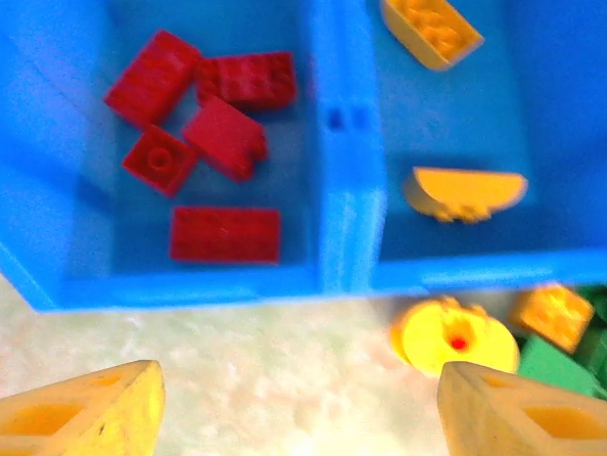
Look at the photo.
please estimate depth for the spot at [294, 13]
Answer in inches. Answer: Close to 11.3 inches.
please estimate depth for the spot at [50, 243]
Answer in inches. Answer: Close to 7.4 inches.
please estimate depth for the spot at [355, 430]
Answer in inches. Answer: Close to 9.3 inches.
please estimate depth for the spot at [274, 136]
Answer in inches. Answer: Close to 10.6 inches.
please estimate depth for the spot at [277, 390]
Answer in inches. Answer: Close to 9.5 inches.
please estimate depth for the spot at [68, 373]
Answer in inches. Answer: Close to 9.4 inches.
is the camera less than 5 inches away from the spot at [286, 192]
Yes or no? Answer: no
